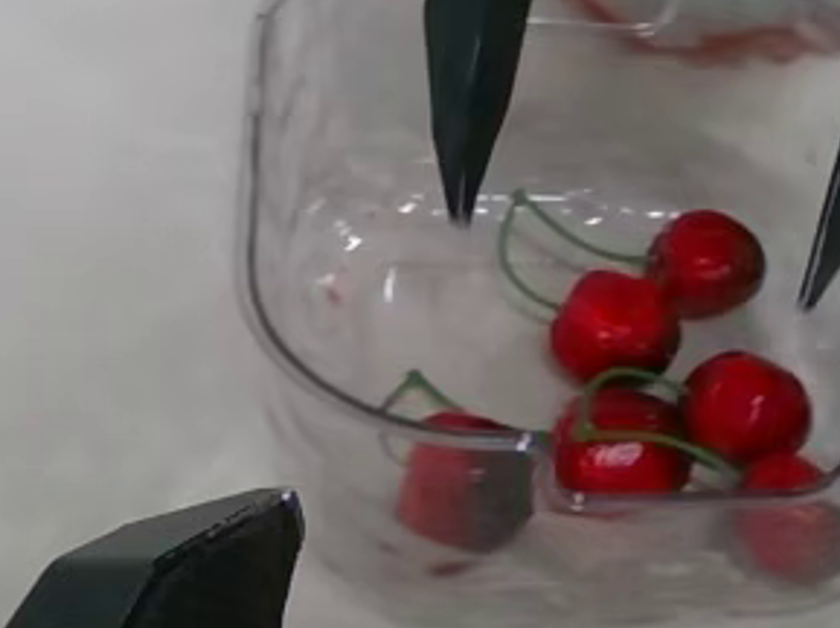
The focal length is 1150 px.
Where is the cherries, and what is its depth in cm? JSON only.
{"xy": [620, 324], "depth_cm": 27.6}
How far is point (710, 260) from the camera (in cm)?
29.6
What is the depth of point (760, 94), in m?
0.378
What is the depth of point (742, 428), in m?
0.257
